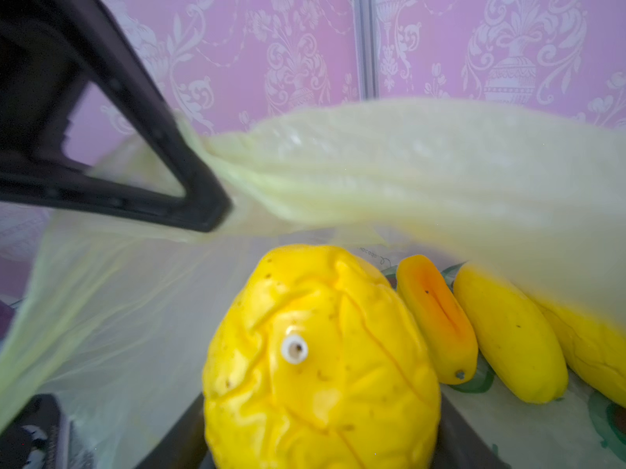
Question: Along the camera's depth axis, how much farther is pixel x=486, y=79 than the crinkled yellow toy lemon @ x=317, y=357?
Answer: 16.6 inches

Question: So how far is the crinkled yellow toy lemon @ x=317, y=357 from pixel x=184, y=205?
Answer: 2.7 inches

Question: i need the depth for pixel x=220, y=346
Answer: 2.6 inches

